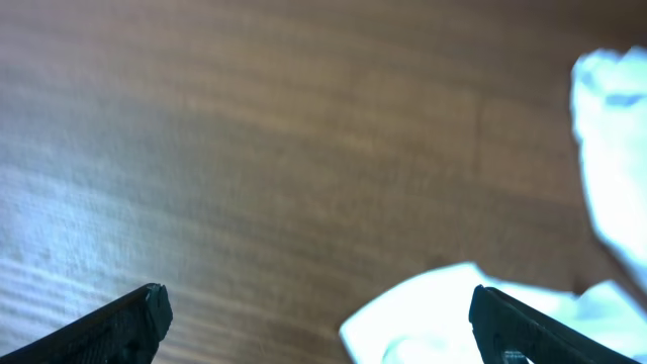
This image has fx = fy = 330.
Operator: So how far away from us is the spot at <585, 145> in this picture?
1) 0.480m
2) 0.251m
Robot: 2)
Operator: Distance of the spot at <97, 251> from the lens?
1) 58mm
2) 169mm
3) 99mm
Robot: 2)
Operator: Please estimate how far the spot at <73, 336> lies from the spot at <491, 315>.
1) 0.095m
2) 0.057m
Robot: 1)
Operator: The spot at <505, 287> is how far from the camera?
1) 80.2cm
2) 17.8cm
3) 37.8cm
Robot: 2)
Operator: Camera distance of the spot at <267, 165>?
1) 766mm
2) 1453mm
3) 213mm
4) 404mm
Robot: 3)
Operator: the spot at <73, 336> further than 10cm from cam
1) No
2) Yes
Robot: 1)
